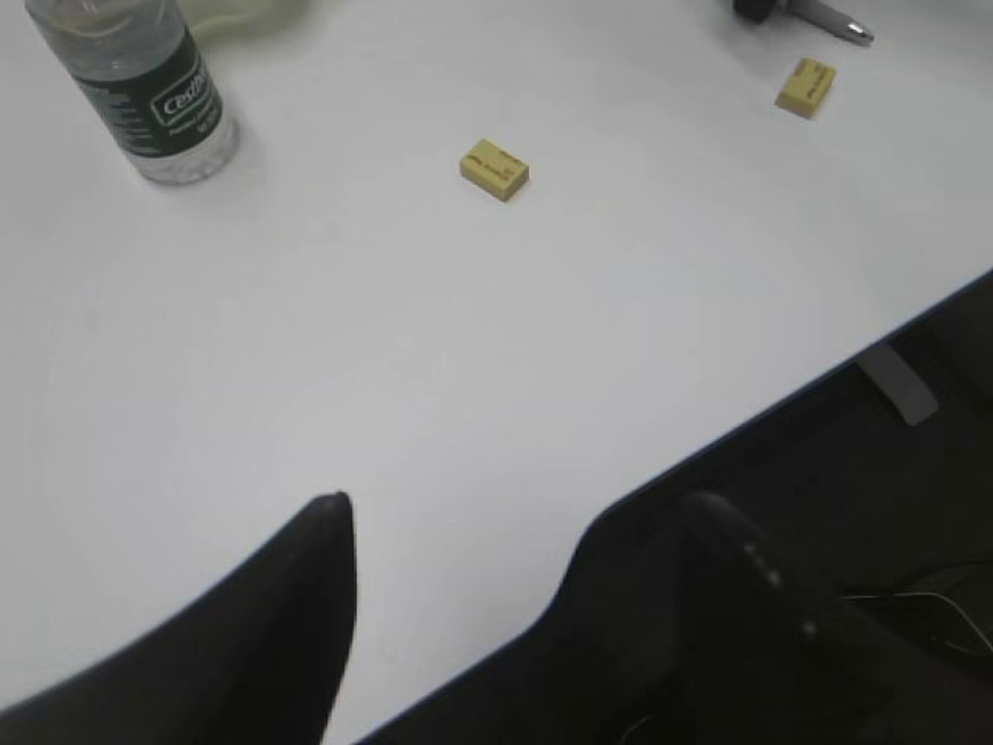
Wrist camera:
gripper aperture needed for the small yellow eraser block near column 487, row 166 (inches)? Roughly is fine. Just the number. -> 1
